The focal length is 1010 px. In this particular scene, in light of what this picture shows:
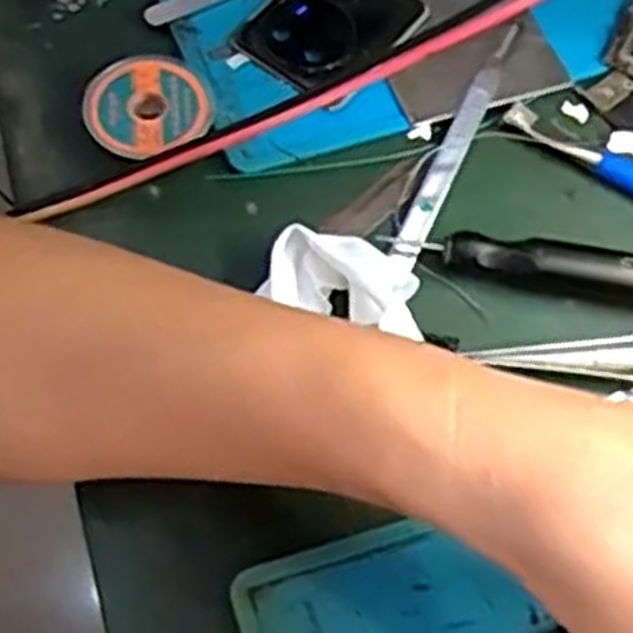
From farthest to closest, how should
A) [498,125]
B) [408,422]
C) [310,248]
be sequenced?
[498,125] > [310,248] > [408,422]

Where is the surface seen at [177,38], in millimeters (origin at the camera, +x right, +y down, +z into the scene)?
(-53, -106, 382)

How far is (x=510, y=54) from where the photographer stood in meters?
0.39

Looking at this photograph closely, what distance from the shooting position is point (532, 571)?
0.756 feet

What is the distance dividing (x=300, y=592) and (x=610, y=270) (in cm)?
14.7

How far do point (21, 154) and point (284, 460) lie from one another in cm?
16.5

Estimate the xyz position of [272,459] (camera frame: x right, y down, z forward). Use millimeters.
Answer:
(-12, 37, 265)

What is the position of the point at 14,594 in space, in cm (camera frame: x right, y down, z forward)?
(-30.4, 28.1, 100.6)

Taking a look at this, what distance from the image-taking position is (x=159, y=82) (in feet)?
1.18

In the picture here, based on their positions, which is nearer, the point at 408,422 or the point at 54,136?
the point at 408,422

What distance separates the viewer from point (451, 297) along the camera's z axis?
1.164ft

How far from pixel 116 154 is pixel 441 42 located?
0.383 feet

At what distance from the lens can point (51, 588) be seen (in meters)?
1.01

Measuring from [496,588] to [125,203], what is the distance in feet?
0.57

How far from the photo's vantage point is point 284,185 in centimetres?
36.2

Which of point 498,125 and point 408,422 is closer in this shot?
point 408,422

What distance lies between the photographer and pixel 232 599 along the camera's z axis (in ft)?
0.96

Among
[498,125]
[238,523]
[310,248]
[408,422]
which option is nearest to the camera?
[408,422]

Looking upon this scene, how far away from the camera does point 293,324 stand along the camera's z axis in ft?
0.85

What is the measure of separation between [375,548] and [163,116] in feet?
0.54

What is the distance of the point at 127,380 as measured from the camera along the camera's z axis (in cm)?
25.5

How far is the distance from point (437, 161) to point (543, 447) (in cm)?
15.7
